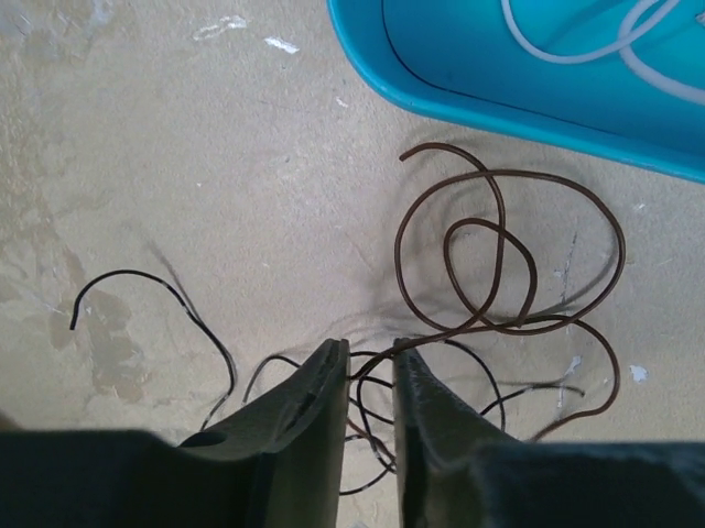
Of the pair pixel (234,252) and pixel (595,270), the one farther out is pixel (234,252).
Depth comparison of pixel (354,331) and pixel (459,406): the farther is pixel (354,331).
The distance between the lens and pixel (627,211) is 134 mm.
